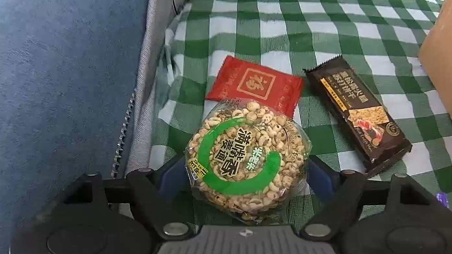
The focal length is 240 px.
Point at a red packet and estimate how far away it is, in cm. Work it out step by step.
Pixel: (254, 85)
Opposite edges: (216, 77), (298, 101)
Apparent span = √((298 - 216)² + (101 - 77)²) = 85 px
Actual span ≈ 7.9 cm
Distance = focal length · actual span / apparent span = 240 · 7.9 / 85 = 22.3 cm
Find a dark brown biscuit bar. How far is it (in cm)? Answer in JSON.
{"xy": [358, 111], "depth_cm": 18.9}
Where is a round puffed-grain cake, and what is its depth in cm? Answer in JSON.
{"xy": [248, 160], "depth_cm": 13.9}
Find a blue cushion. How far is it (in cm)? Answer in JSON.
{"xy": [66, 46], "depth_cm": 11.1}
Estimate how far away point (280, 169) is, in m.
0.135
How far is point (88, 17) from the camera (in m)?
0.132
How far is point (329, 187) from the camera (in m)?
0.101
